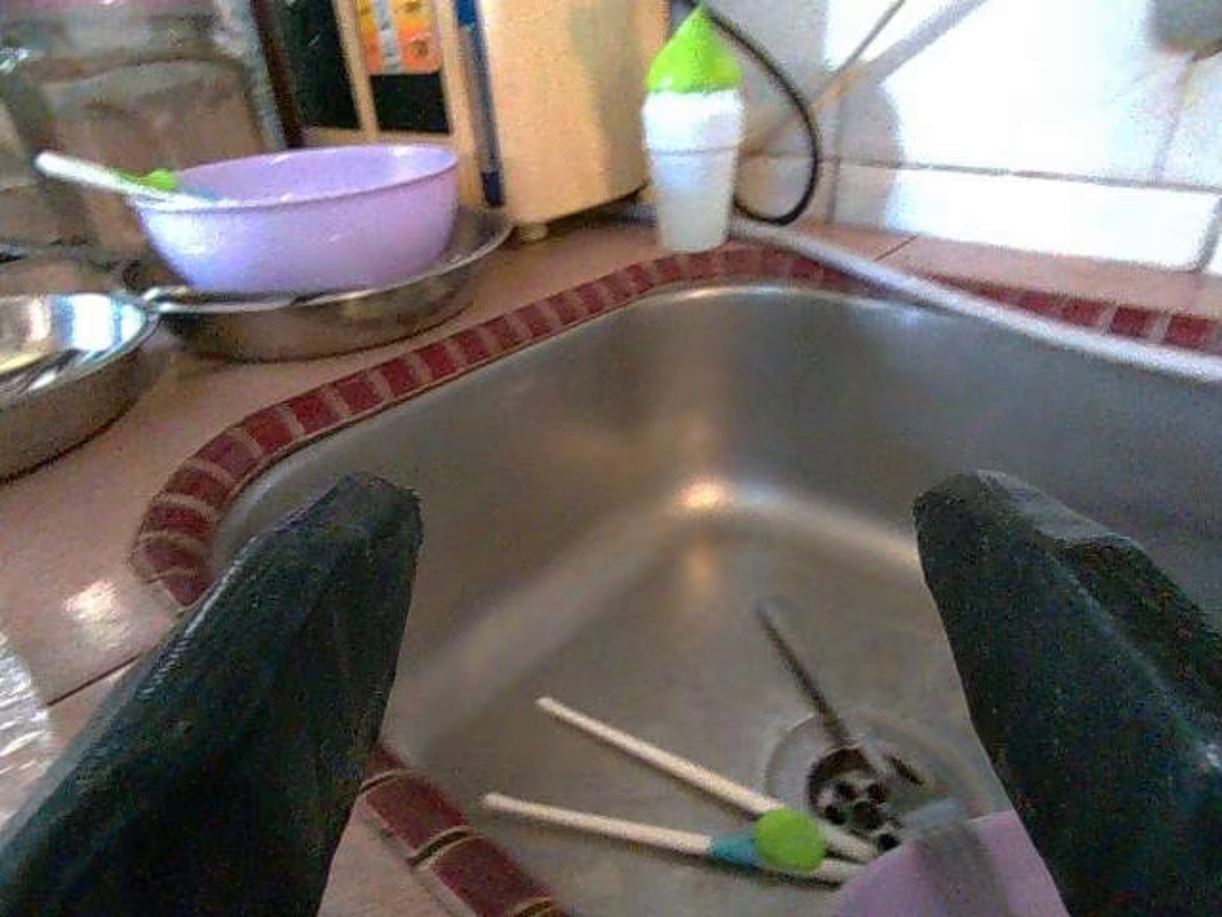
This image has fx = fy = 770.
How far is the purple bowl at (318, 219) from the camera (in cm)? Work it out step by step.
Physical span ≈ 12.7 cm
Edges: (145, 230), (454, 211)
Span in the image = √((454 − 145)² + (230 − 211)²) = 310 px
Distance = focal length × physical span ÷ span in the image = 770 × 12.7 ÷ 310 = 31.5 cm
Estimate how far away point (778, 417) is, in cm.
41.6
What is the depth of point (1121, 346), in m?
0.298
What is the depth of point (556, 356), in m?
0.365
